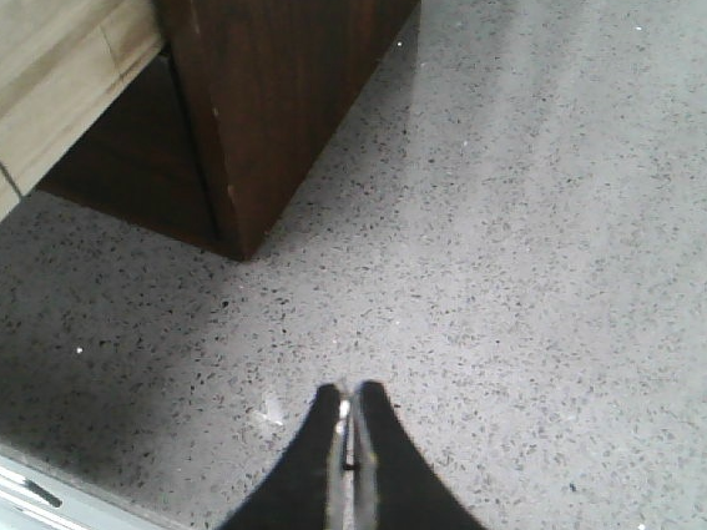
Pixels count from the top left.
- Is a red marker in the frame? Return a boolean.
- false
- Find the depth of pixel column 216, row 374. A rough figure will do.
- 26 cm
- Find a dark wooden cabinet. Give the pixel, then the depth in cm.
- column 287, row 86, 26 cm
